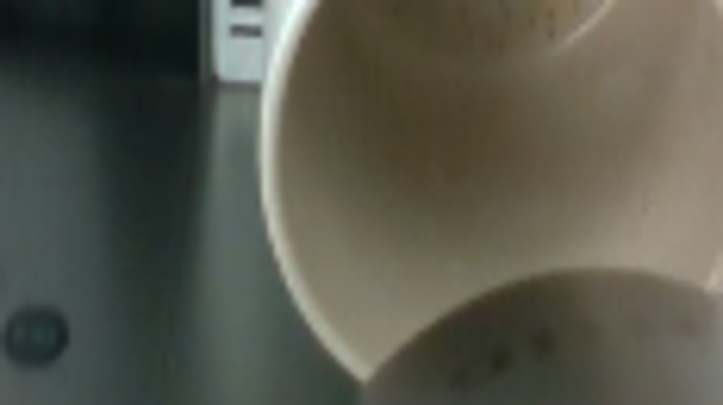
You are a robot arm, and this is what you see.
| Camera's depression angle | 53 degrees |
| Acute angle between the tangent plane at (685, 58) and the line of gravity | 4 degrees |
